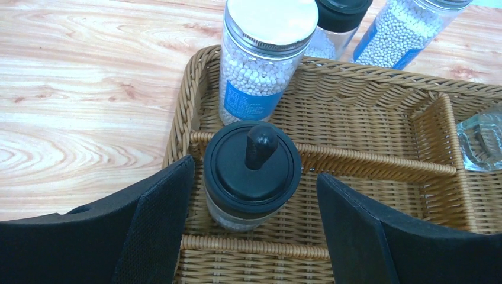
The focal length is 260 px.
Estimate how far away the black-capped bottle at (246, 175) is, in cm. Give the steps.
Actual size ≈ 6.1 cm
Edge pixels: (203, 182), (301, 167)
Size in pixels = sqrt((301 - 203)^2 + (182 - 167)^2) = 99 px
Distance from the camera = focal length * actual size / size in pixels = 260 * 6.1 / 99 = 16.0 cm
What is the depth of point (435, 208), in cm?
26.1
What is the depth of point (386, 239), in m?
0.074
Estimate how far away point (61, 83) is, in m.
0.291
